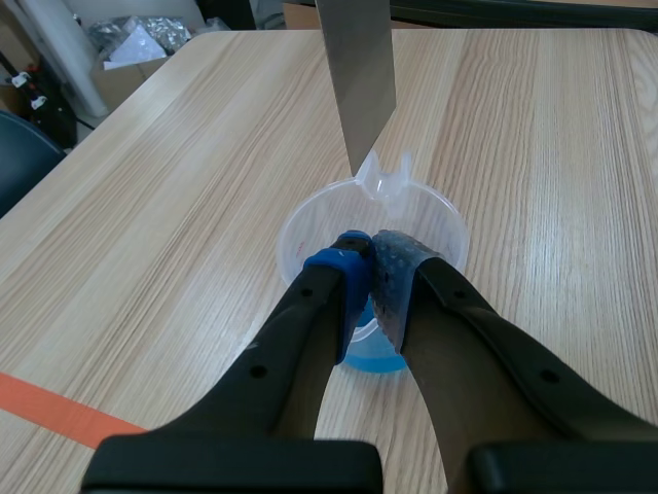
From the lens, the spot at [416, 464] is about 0.21 metres away.
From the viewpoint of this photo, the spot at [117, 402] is 0.26 metres away.
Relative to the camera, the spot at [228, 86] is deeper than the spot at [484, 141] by 0.13 metres.
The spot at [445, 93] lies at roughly 0.42 metres from the camera.
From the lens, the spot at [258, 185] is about 0.37 metres away.
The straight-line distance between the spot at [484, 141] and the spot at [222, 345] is 0.28 metres.
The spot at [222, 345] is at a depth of 0.28 metres.
